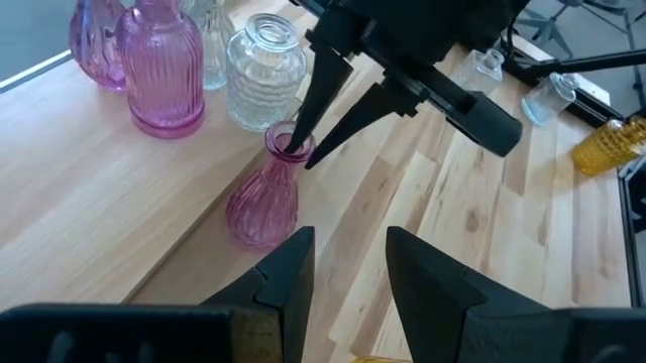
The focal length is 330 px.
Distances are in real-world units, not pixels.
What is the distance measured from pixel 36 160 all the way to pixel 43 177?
0.68 inches

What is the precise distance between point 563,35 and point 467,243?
3511 mm

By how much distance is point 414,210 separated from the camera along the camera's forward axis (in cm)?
41.0

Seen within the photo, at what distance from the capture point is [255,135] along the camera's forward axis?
1.100 ft

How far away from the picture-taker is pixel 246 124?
328 mm

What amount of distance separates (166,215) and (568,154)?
0.656 meters

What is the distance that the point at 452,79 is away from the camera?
0.548m

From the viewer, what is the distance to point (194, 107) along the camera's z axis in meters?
0.295

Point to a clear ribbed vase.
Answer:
[264, 66]

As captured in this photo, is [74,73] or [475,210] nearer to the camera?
[74,73]

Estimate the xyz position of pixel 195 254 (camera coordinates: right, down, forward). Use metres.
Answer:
(-0.120, 0.065, 0.302)

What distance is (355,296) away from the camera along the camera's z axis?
0.330m

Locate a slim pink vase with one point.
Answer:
(264,197)

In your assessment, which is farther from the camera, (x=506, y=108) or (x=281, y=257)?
(x=506, y=108)

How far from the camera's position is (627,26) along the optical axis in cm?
353.3

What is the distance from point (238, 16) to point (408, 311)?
0.515m

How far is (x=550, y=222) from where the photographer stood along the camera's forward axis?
18.79 inches

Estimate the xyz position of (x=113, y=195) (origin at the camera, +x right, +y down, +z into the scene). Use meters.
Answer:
(-0.171, 0.009, 0.263)

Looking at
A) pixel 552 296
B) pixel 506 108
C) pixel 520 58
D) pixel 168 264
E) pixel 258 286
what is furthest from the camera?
pixel 520 58
